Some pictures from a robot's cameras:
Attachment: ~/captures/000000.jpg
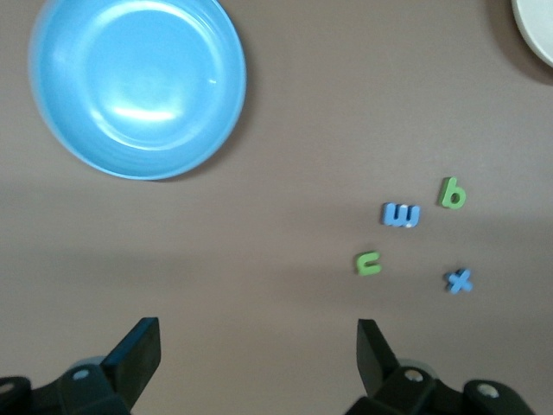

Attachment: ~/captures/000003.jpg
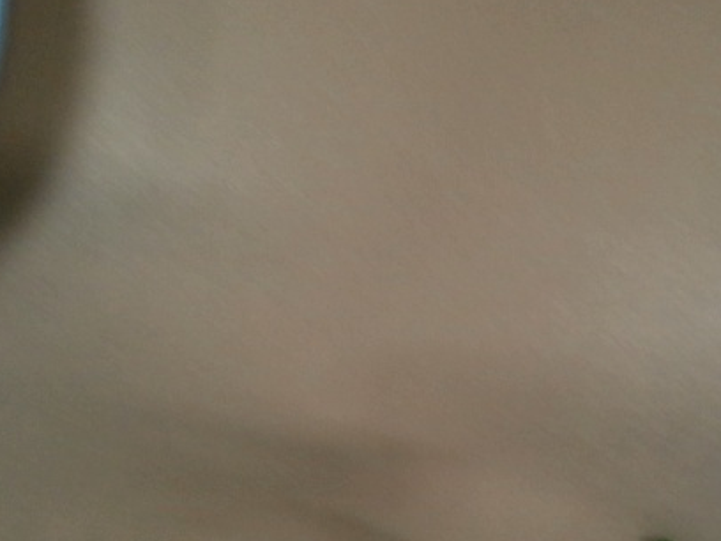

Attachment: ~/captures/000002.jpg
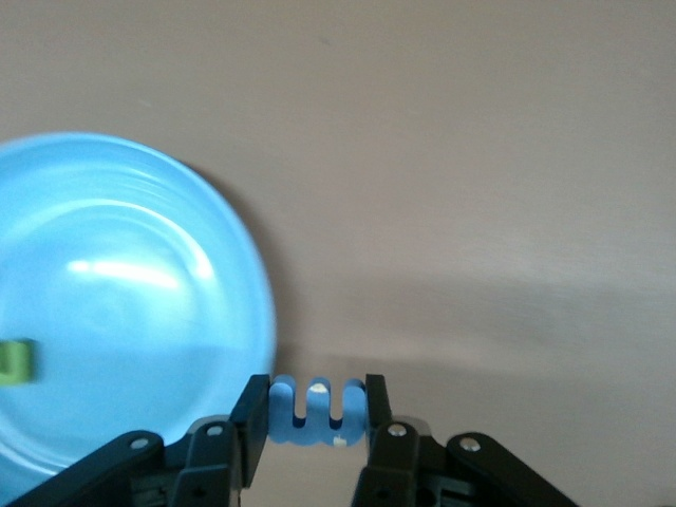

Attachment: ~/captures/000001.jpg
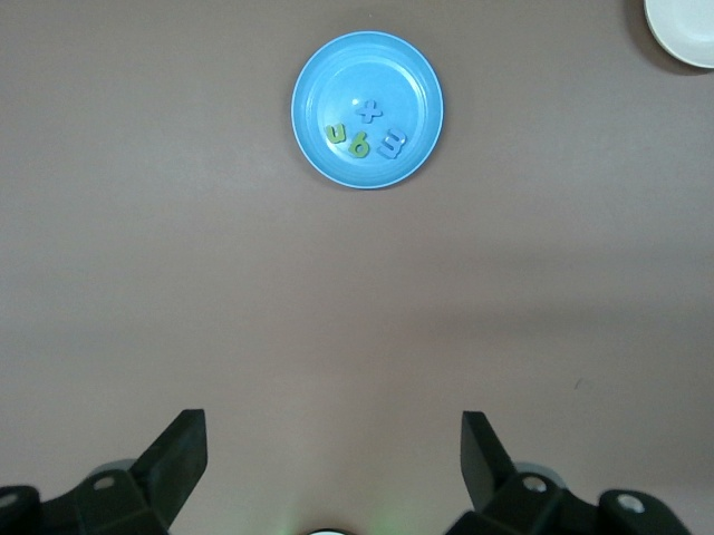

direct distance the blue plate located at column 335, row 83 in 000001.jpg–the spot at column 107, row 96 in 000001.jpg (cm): 31.8
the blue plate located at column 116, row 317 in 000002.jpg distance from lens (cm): 22.2
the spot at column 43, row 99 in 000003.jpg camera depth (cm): 21.5
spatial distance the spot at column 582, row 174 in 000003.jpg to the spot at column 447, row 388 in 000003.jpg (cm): 7.7
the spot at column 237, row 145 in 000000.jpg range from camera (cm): 35.0
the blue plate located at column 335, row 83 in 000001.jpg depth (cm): 57.8
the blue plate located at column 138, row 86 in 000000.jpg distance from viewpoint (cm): 33.5
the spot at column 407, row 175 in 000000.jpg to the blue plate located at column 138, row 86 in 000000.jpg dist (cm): 29.6
